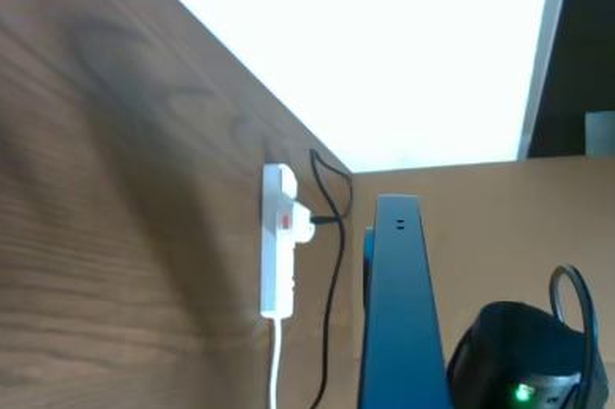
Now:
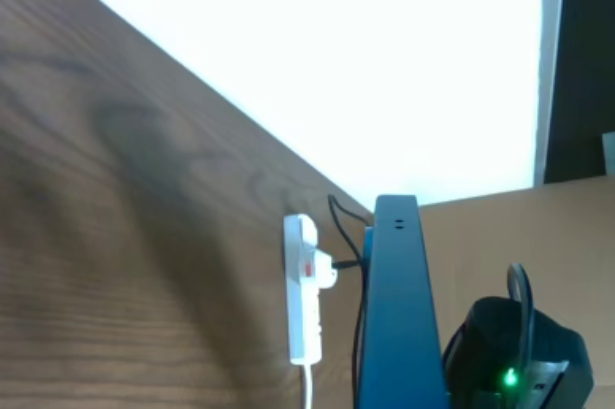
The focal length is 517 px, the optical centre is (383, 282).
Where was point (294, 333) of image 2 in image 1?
[266, 286]
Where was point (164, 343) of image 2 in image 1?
[132, 282]
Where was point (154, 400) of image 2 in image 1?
[119, 340]
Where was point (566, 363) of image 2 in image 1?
moved
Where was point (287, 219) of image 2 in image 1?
[267, 168]
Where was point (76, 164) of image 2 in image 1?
[47, 80]
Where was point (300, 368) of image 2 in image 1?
[270, 321]
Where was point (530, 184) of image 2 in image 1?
[514, 157]
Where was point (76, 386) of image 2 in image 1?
[37, 317]
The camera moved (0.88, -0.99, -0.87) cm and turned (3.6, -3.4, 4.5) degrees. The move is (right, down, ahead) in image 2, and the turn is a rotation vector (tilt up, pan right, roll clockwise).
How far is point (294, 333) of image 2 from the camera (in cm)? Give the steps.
In image 1: (266, 286)
Lens distortion: small
Corrected for the turn = (266, 286) rotated by (-3.6, 3.4, -4.5) degrees = (299, 326)
Disparity in y = 326 − 333 = -7 px, too small to triangulate
Estimated depth ≈ 69.4 cm
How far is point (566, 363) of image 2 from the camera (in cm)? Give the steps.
In image 1: it moved, so can't triangulate
Estimated depth ≈ 25.2 cm
